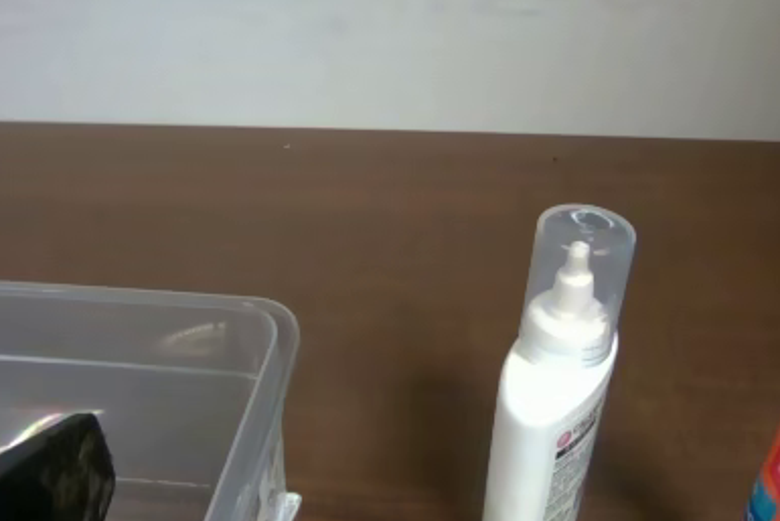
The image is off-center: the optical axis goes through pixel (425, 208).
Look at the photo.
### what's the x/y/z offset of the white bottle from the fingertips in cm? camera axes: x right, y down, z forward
(4.2, 1.3, 11.2)

